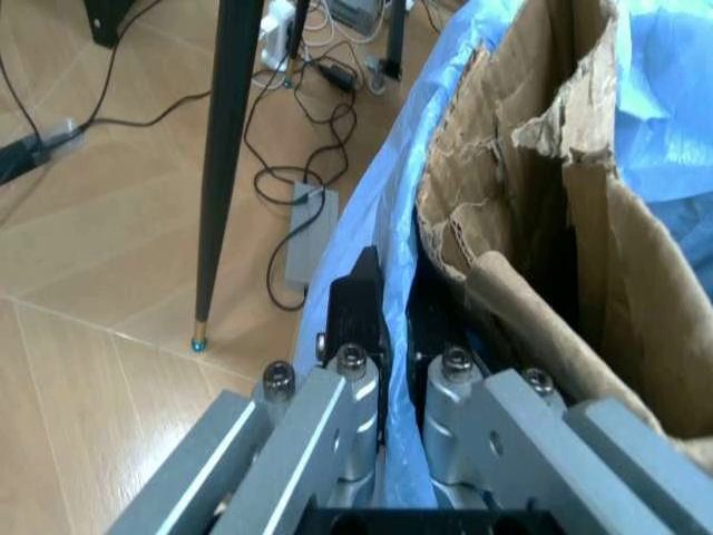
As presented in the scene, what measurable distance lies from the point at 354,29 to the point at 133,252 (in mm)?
1123

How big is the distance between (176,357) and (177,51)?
82.0 cm

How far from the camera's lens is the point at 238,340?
0.87 m

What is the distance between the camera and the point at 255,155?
1112mm

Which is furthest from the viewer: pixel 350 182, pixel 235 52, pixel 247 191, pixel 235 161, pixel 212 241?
pixel 350 182

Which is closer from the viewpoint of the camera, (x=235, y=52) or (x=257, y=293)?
(x=235, y=52)

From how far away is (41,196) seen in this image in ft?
2.87

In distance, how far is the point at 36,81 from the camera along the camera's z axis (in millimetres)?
1003

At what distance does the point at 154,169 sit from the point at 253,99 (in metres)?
0.37

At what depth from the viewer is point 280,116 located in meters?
1.21

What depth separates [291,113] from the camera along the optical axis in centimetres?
123.3

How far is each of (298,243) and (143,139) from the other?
0.51 metres

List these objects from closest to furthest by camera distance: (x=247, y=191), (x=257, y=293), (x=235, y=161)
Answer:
(x=235, y=161) < (x=257, y=293) < (x=247, y=191)

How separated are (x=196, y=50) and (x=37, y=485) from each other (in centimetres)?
103.3

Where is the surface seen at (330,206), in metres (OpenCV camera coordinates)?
(-0.069, -0.143, 1.060)

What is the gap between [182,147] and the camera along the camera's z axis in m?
1.05

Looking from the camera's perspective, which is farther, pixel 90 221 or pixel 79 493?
pixel 90 221

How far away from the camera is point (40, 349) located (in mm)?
746

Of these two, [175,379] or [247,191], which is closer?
[175,379]

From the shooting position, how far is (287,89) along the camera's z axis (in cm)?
127.6

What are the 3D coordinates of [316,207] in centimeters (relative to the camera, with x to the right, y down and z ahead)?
(-10.7, -13.9, 104.6)

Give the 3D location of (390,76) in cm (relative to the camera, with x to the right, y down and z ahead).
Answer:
(13.5, -53.8, 132.2)

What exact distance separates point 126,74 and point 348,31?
0.84 meters
